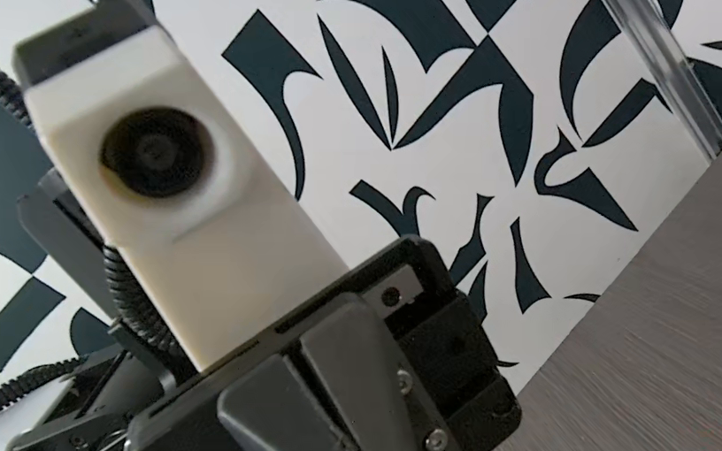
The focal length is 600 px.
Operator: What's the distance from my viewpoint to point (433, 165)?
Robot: 27.7 inches
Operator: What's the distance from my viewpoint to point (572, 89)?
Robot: 27.8 inches
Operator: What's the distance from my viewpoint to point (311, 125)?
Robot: 26.9 inches
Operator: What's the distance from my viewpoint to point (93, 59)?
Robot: 5.5 inches
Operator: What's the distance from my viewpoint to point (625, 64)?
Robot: 27.9 inches
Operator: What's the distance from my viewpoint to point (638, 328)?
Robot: 23.0 inches
